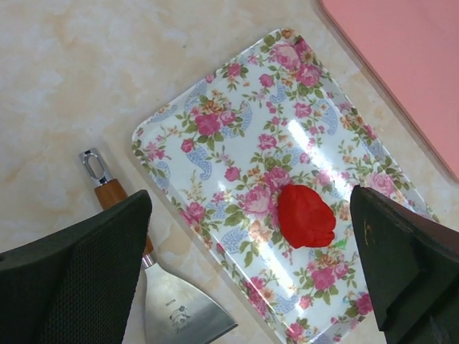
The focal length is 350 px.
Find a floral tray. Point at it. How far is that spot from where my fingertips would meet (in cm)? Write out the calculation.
Where the fingertips would meet: pixel (255, 197), depth: about 14.9 cm
Floral tray: pixel (263, 130), depth: about 36.8 cm
Forward = object depth - fingertip depth = 36.8 - 14.9 = 21.9 cm
Right of the fingertips: about 0.8 cm
Down from the fingertips: about -4.3 cm
Total distance = sqrt(forward^2 + right^2 + down^2) = sqrt(21.9^2 + 0.8^2 + (-4.3)^2) = 22.3 cm
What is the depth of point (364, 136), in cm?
38.4
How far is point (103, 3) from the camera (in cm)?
35.6
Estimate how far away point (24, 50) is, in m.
0.339
